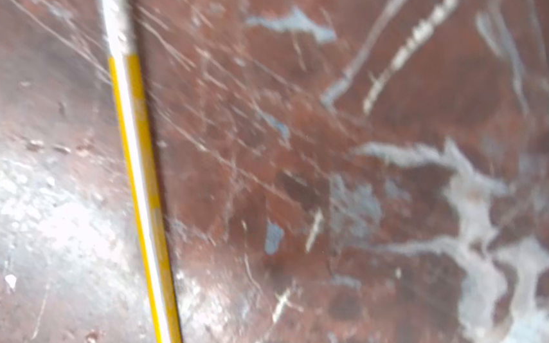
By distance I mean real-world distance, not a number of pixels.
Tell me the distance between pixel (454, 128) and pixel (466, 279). I get 42 mm.
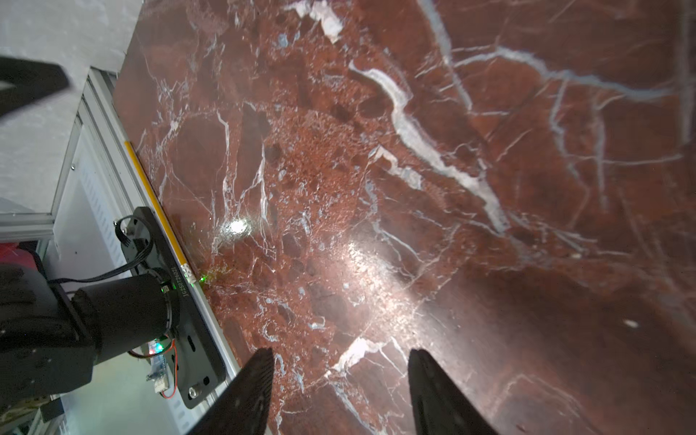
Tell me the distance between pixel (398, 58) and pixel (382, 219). I get 87 mm.
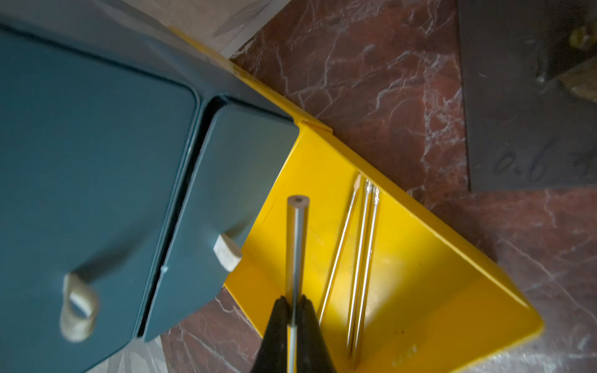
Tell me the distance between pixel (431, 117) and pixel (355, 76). I get 75 mm.
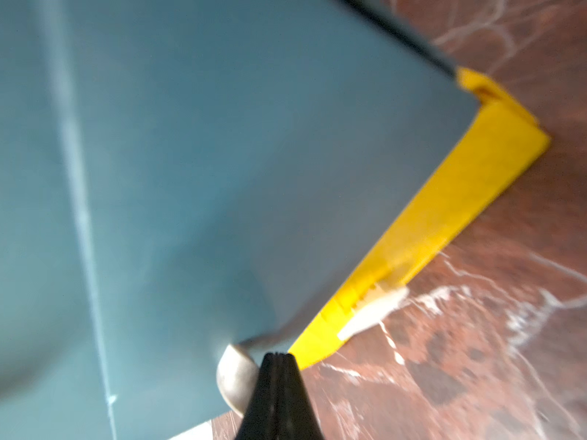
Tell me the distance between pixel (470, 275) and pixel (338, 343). I get 108 mm.
